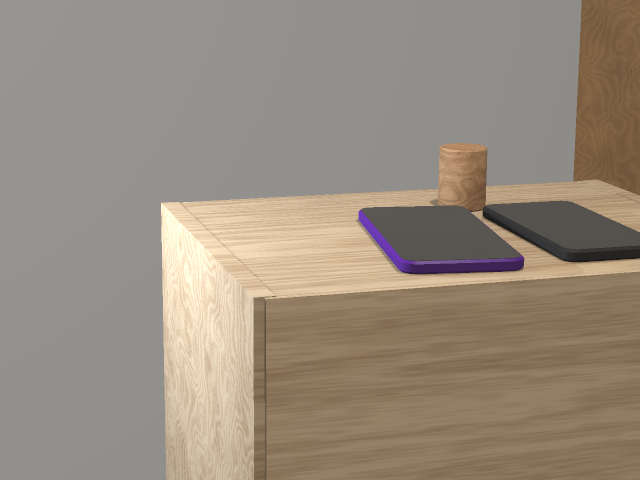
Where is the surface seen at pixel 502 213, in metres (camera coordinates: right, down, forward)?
(0.126, -0.018, 0.995)

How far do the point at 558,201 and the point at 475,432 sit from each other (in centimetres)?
23.7

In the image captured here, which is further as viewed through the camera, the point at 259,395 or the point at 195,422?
the point at 195,422

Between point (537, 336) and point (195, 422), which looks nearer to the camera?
point (537, 336)

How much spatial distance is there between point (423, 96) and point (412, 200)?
8.831ft

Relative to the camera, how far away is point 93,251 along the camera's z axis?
11.503 feet

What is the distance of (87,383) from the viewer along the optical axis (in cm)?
357.3

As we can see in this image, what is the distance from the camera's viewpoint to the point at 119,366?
359.4cm

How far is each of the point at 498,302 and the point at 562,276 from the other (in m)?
0.043

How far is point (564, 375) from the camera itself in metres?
0.873

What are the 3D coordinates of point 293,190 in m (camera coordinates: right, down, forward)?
(-0.067, -0.125, 3.664)

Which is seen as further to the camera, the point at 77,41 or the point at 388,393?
the point at 77,41

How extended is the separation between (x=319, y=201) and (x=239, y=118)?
2520mm

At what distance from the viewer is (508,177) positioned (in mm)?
3884

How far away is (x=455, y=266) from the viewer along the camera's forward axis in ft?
2.832

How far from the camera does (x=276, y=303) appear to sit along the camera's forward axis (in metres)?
0.809

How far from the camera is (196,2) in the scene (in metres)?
3.468
